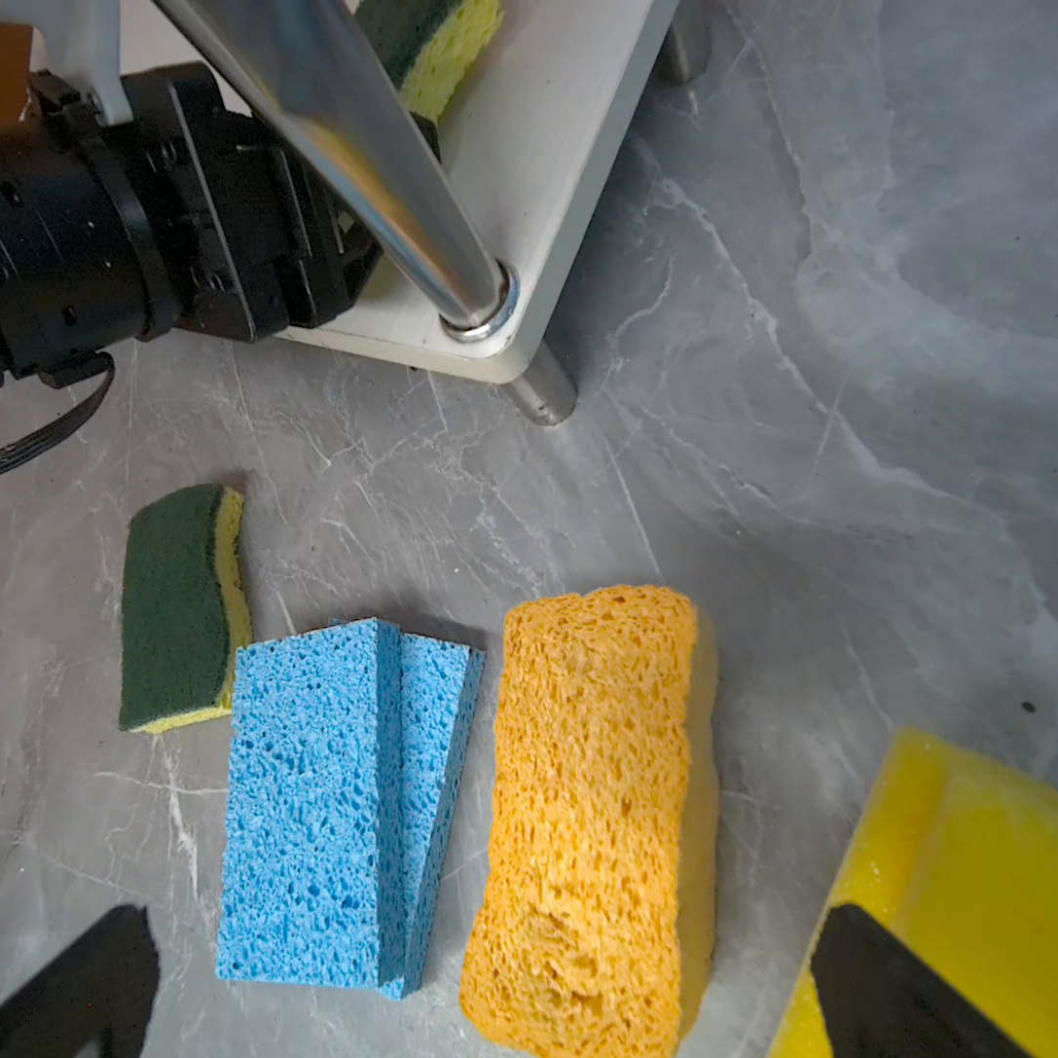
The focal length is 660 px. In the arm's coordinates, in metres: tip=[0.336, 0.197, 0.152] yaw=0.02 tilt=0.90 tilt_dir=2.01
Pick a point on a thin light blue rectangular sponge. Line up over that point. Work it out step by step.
Thin light blue rectangular sponge: at (310, 927)
Spot straight below the gripper: (631, 885)
Offset right in the picture ≈ -0.129 m
Offset up in the picture ≈ -0.020 m
Picture right, in the arm's axes = (cos(yaw), sin(yaw)) = (cos(0.02), sin(0.02)) = (1.000, 0.020)
Picture up, in the arm's axes = (-sin(yaw), cos(yaw)) = (-0.020, 1.000)
Move = offset right * picture right + offset up * picture up = -0.129 * (1.000, 0.020) + (-0.020) * (-0.020, 1.000) = (-0.129, -0.023) m
New position = tip + move = (0.336, 0.197) + (-0.129, -0.023) = (0.207, 0.174) m
Distance to move = sqrt((-0.129)^2 + (-0.023)^2) = 0.131 m
Lined up before moving (within 0.02 m)? 0.131 >= 0.02, so no
